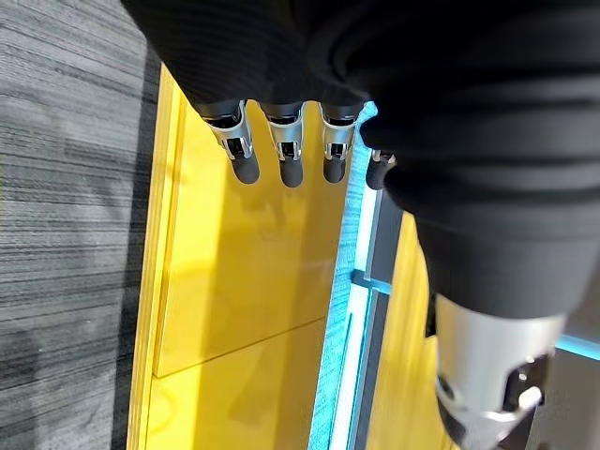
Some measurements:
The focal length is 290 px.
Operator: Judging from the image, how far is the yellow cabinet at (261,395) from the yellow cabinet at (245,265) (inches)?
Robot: 11.0 inches
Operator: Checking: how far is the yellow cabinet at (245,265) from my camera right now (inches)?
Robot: 18.9 inches
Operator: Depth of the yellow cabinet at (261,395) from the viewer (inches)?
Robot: 22.7 inches
